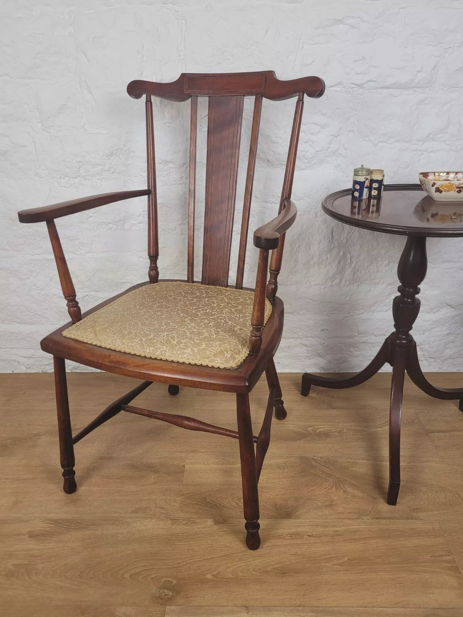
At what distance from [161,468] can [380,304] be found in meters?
1.07

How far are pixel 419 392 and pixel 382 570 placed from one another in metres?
0.86

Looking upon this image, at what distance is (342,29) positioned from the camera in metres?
1.56

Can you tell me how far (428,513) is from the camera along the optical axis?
1292mm

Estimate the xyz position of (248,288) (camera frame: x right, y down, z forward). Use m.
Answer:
(0.05, -0.06, 1.47)

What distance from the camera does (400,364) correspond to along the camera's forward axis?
1485mm

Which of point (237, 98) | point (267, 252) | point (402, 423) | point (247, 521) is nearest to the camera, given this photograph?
point (267, 252)

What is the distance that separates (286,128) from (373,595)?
4.65 ft

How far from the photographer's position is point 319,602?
106 centimetres

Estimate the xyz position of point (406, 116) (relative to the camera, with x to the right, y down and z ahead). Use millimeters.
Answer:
(614, -674, 1656)

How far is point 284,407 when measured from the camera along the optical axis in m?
1.74

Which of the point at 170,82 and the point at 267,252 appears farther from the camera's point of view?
the point at 170,82

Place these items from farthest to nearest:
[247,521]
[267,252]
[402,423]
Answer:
[402,423], [247,521], [267,252]

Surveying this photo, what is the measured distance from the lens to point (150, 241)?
4.90ft

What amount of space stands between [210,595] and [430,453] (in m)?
0.84

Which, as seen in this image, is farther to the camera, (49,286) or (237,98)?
(49,286)

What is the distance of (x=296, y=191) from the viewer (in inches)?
68.7

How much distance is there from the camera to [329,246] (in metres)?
1.83

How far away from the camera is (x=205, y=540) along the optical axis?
1220mm

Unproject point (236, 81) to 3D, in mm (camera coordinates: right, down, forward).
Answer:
(14, -663, 1378)

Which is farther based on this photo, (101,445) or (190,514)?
(101,445)

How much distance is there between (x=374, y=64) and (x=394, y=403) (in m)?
1.12

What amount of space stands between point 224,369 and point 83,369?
1174mm
